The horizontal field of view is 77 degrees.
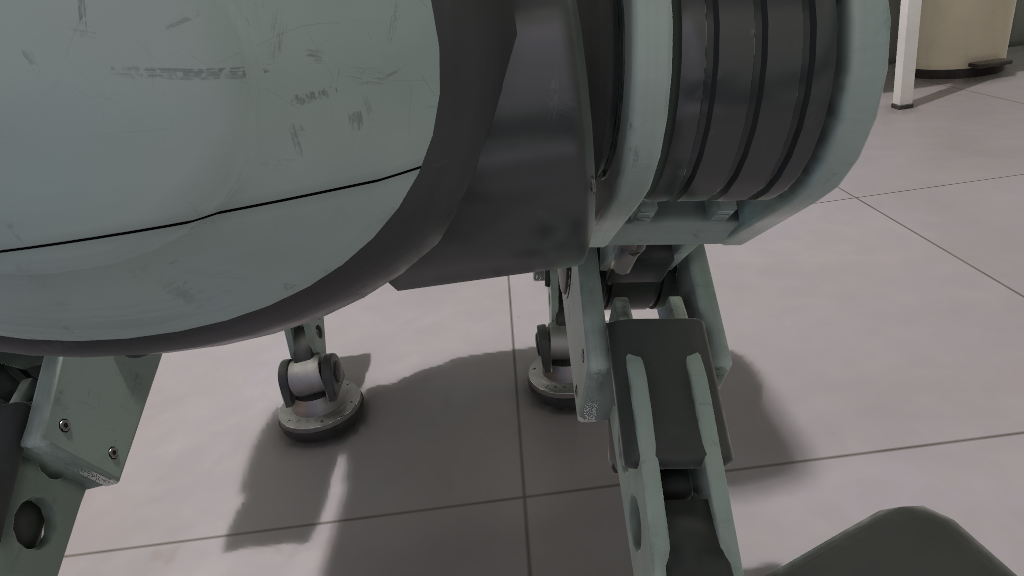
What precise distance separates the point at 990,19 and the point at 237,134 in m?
2.14

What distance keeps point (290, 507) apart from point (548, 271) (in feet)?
1.13

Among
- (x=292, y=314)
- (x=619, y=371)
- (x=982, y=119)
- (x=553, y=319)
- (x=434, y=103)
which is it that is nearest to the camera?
(x=434, y=103)

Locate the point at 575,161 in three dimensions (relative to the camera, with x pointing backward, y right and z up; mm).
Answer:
(-179, 18, 35)

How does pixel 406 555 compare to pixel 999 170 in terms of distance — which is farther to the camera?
pixel 999 170

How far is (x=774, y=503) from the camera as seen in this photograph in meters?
0.53

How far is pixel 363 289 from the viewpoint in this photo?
193 millimetres

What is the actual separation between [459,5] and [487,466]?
0.52m

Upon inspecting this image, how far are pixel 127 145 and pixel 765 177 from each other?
0.18 metres

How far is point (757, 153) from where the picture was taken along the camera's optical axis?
0.657 ft

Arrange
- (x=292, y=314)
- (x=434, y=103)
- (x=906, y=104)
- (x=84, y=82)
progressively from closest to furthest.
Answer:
(x=84, y=82), (x=434, y=103), (x=292, y=314), (x=906, y=104)

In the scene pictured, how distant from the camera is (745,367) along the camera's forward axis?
704 mm

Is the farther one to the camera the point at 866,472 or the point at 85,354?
the point at 866,472

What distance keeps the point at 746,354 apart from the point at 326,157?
65.9 cm

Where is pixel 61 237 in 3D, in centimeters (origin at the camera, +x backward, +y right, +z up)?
(-14.7, -10.3, 1.2)

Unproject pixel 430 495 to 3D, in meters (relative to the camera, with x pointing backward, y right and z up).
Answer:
(-0.592, -0.075, -0.191)

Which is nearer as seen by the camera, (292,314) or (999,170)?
(292,314)

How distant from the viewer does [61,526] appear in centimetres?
32.5

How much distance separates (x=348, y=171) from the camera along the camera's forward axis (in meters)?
0.16

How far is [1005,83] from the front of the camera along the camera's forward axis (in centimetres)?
165.2

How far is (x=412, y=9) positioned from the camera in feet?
0.48

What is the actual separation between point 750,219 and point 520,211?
0.12 m

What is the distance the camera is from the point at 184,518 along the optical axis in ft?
2.00
